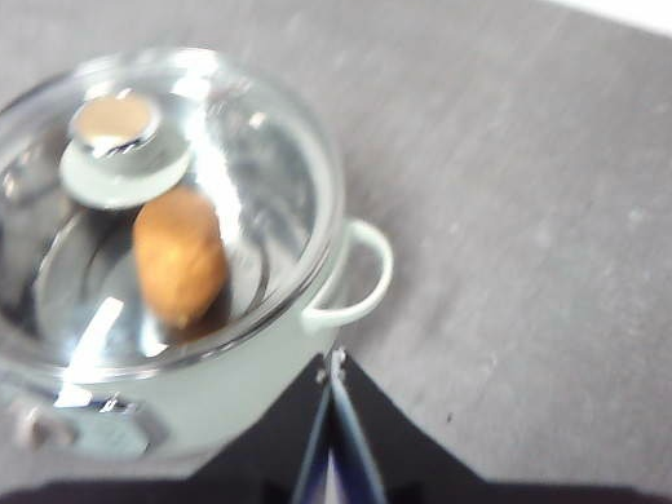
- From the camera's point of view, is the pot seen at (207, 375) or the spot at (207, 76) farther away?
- The farther one is the spot at (207, 76).
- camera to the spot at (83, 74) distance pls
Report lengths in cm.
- I'd say 39.5 centimetres.
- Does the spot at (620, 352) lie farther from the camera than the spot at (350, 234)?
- yes
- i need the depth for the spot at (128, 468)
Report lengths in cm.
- About 39.0 centimetres.
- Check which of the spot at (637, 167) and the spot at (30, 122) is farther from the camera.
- Looks like the spot at (637, 167).
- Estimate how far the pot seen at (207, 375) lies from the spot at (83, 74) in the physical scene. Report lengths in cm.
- About 23.2 centimetres apart.
